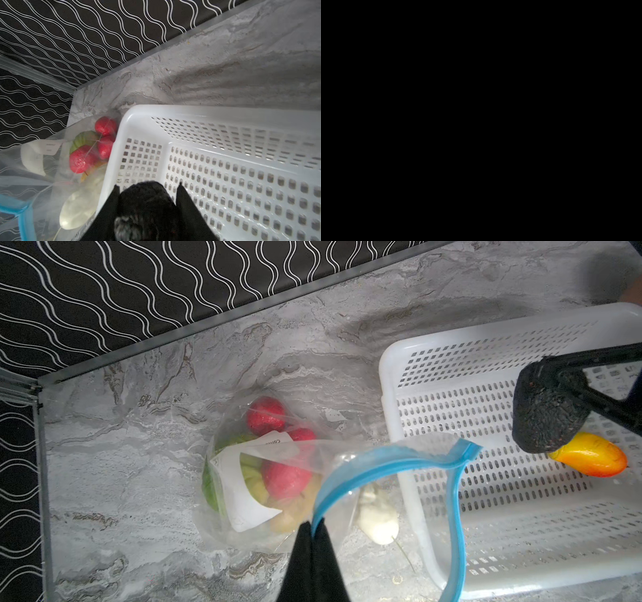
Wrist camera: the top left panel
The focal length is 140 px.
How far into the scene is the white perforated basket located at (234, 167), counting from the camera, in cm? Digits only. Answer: 21.0
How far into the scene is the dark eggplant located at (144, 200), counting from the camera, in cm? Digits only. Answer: 8.0
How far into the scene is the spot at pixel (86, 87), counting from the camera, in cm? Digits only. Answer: 56.8
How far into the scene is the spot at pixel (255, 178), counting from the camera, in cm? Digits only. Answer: 19.3
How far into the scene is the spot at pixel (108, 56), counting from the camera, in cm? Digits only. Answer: 45.3
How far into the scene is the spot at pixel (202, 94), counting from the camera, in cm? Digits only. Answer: 26.4
